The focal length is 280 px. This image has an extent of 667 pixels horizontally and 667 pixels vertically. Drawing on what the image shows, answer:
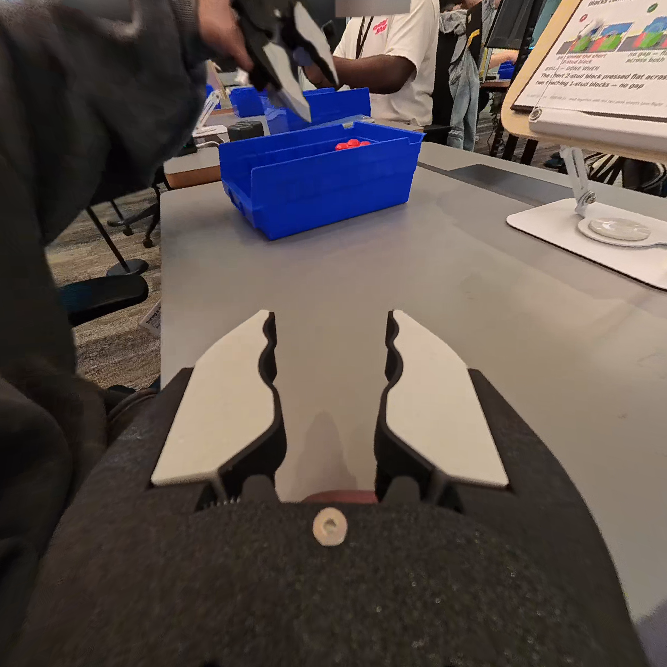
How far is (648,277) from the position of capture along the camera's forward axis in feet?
0.99

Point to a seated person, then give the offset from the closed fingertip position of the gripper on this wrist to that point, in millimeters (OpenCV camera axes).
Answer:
(389, 61), offset (205, -975, 870)

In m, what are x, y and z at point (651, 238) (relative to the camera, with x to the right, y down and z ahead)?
(0.393, -0.117, 0.345)

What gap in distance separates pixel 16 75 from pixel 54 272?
2342 mm

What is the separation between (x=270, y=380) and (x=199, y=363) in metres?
0.03

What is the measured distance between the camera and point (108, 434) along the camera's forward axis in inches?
11.00

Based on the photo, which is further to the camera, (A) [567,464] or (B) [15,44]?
(B) [15,44]

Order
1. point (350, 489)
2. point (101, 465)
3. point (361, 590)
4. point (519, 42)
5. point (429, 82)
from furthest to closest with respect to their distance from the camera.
point (429, 82) → point (519, 42) → point (350, 489) → point (101, 465) → point (361, 590)

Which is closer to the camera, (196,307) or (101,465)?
(101,465)

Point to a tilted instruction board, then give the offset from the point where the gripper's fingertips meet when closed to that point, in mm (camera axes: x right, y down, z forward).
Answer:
[595, 61], offset (271, -271, 145)

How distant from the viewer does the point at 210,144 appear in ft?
2.85

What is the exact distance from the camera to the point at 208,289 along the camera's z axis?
350mm

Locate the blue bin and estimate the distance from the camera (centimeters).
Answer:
(317, 184), 40.4 centimeters

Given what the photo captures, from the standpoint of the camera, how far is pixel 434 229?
1.396ft

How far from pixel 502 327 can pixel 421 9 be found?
4.392 ft

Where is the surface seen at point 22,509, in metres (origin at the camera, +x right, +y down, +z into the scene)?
(-0.217, 0.122, 0.195)

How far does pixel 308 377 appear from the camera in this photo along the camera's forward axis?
9.44 inches

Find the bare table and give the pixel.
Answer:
(361, 274)

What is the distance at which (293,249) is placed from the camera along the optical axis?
0.41m

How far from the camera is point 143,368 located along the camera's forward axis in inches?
48.25

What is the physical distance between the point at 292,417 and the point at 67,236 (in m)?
3.24
